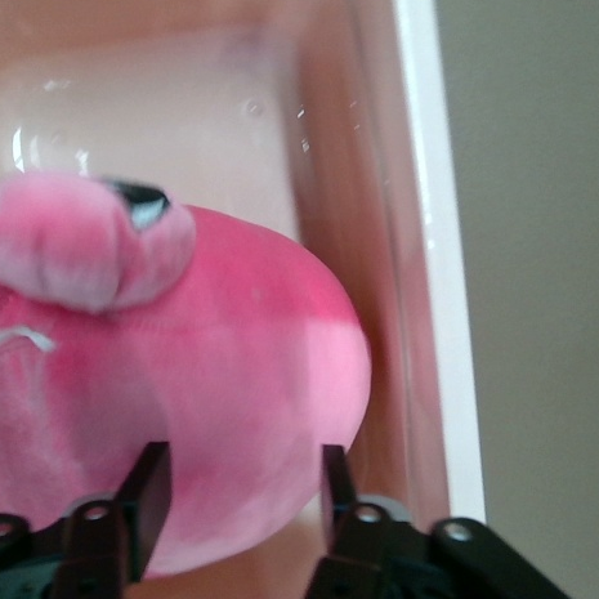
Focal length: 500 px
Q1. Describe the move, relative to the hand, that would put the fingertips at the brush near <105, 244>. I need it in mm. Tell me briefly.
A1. I can't see the brush here.

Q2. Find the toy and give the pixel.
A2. <188, 394>

